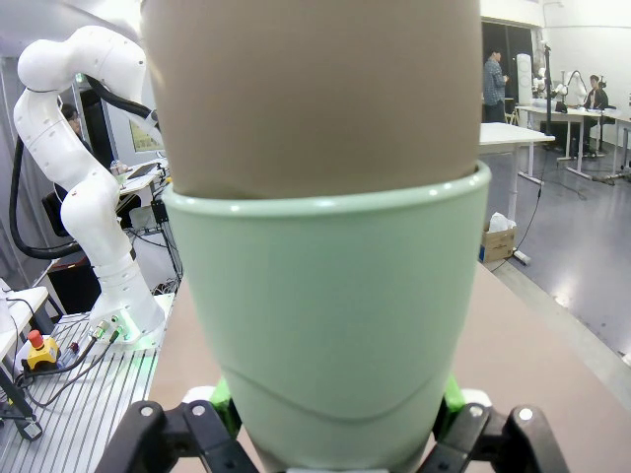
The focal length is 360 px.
What is the depth value of the point at (x=90, y=279), in meters? Answer in a sentence.

The camera is separated from the point at (x=90, y=279) by 1.902 metres.

I'd like to know which is nearer the camera: the point at (x=49, y=21) or the point at (x=304, y=428). Answer in a sentence.

Comparing how far the point at (x=49, y=21) and the point at (x=304, y=428) are from the camera, the nearer is the point at (x=304, y=428).

distance camera the point at (x=506, y=225)
(in meters) Answer in a sentence.

The distance between the camera and the point at (x=506, y=225) comes out to 2.185 metres.

If you stretched a string from the point at (x=90, y=279) straight to the point at (x=304, y=428), how long would it be, in meters? Answer in a sentence.

The segment joining the point at (x=90, y=279) and the point at (x=304, y=428) has a length of 2.302 metres.

is the point at (x=416, y=403) closer than 0.03 metres to the camera
Write 1 for yes and 0 for no.

0

Estimate the true distance between the point at (x=506, y=225) and the point at (x=182, y=234). (in meters) Answer in a sentence.

The real-world distance between the point at (x=506, y=225) and the point at (x=182, y=234) is approximately 2.504 metres.

How far away does the point at (x=130, y=291) sit from the point where this was shot, in meters? Answer in a sentence.

Relative to the camera, the point at (x=130, y=291) sits at a depth of 0.764 metres.

